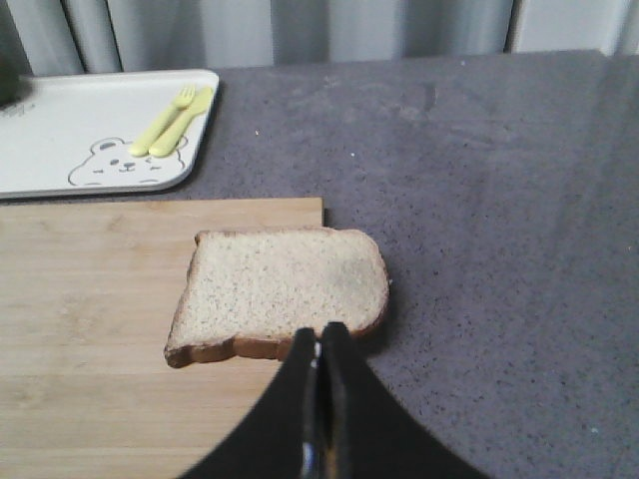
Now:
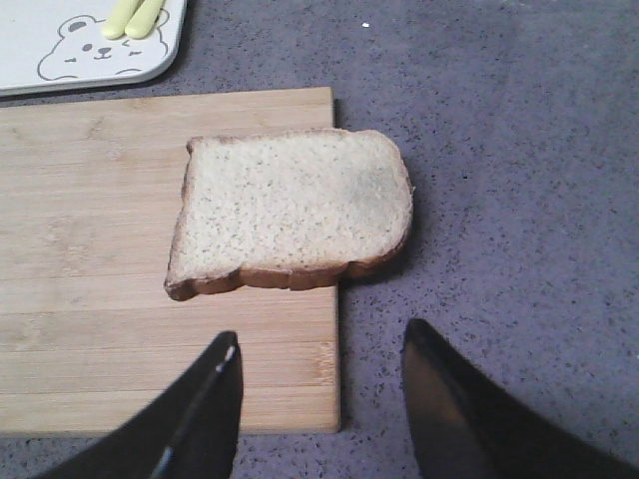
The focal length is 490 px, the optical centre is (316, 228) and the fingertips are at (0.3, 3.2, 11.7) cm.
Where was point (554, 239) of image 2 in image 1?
[514, 326]
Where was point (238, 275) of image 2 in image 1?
[231, 344]
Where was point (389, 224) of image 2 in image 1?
[368, 304]
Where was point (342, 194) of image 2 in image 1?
[328, 278]
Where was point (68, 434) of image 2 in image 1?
out of view
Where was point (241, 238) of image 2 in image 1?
[236, 312]
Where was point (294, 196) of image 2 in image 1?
[285, 279]
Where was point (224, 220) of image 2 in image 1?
[222, 297]
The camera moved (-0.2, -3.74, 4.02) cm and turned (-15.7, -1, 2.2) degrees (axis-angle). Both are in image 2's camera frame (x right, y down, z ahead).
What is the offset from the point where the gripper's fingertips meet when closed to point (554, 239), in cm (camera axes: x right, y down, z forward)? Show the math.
Match in image 1: (514, 326)
Lens distortion: small
Without the rotation = (514, 326) rotated by (15.7, 1, -2.2) degrees = (522, 183)
Parallax in y = 183 − 239 = -56 px
Pixels from centre = 183 − 228 = -45 px
Depth = (focal length × move down − pixels from centre × move ahead) / parallax = (490 × (-3.74) − (-45) × 4.02) / (-56) = (-1832.6 − (-180.9)) / (-56) = -1651.7 / (-56) = 29.5 cm
Right of the camera = (x − centre x) × depth / focal length = (554 − 316) × 29.5 / 490 = 14.3 cm
Down from the camera = (y − centre y) × depth / focal length = (239 − 228) × 29.5 / 490 = 0.7 cm
From the fingertips = (right, down, depth) − fingertips = (14.3, 0.7, 29.5) − (0.3, 3.2, 11.7) = (14.0, -2.5, 17.8) cm
Would closing now pinch that exact spot? no
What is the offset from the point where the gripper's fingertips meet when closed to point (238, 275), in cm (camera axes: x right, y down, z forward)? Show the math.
Match in image 1: (231, 344)
Lens distortion: small
Without the rotation = (231, 344) rotated by (15.7, 1, -2.2) degrees = (244, 210)
Parallax in y = 210 − 275 = -65 px
Pixels from centre = 210 − 228 = -18 px
Depth = (focal length × move down − pixels from centre × move ahead) / parallax = (490 × (-3.74) − (-18) × 4.02) / (-65) = (-1832.6 − (-72.36)) / (-65) = -1760.24 / (-65) = 27.1 cm
Right of the camera = (x − centre x) × depth / focal length = (238 − 316) × 27.1 / 490 = -4.3 cm
Down from the camera = (y − centre y) × depth / focal length = (275 − 228) × 27.1 / 490 = 2.6 cm
From the fingertips = (right, down, depth) − fingertips = (-4.3, 2.6, 27.1) − (0.3, 3.2, 11.7) = (-4.6, -0.6, 15.4) cm
Would closing now pinch that exact spot? no
